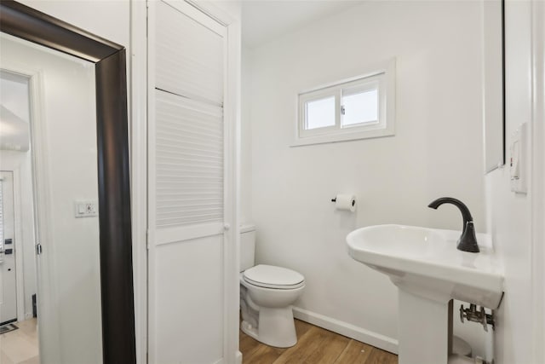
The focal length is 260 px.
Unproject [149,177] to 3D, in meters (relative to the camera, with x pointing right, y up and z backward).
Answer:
(-0.56, 0.02, -1.21)

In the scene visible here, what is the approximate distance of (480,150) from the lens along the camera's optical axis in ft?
4.99

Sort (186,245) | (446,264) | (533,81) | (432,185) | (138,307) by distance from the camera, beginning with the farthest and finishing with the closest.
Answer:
(432,185)
(186,245)
(138,307)
(446,264)
(533,81)

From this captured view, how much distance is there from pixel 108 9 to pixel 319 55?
151cm

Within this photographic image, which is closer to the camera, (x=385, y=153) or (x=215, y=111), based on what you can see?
(x=215, y=111)

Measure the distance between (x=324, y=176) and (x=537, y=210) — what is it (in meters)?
1.76

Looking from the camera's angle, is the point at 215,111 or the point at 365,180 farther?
the point at 365,180

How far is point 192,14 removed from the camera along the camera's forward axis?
4.54 ft

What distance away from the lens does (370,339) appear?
1.86 m

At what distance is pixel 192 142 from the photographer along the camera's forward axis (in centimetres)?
141

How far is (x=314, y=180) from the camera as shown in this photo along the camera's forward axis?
7.06 feet

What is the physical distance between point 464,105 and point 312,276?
5.20ft

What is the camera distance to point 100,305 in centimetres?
107

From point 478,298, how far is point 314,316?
1.50 m

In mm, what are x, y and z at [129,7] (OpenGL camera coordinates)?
(-620, 759, -1149)

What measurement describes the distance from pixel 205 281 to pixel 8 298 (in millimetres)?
813

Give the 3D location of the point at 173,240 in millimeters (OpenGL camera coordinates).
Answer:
(-498, -295, -1327)

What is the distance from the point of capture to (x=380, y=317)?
183 centimetres

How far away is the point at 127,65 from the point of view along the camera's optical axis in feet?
3.74

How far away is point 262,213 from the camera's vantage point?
2473 millimetres

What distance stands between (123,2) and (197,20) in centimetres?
38

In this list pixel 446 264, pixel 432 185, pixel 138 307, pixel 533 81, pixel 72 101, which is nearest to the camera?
pixel 533 81
